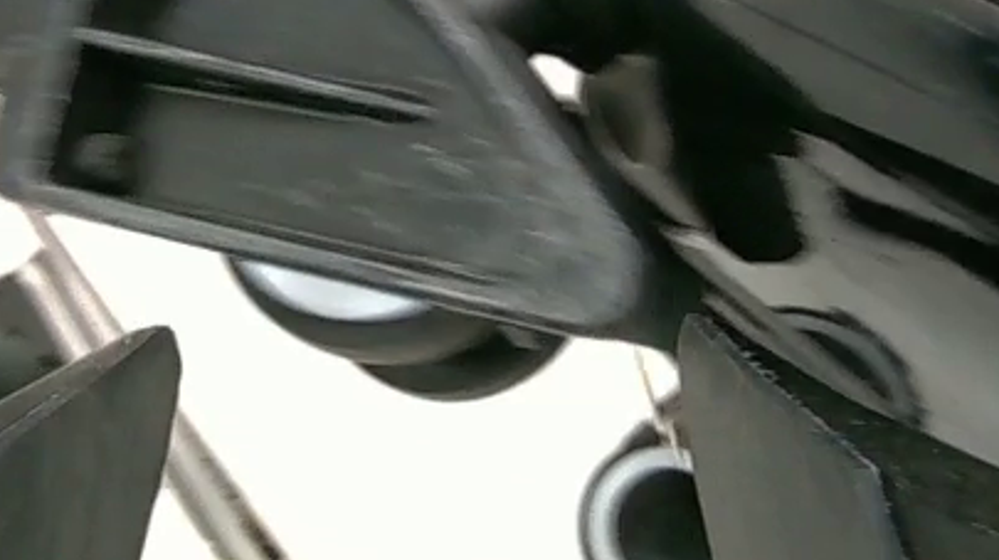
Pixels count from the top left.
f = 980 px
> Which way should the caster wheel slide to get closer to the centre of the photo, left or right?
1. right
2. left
2
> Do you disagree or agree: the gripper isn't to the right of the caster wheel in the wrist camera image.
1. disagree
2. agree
2
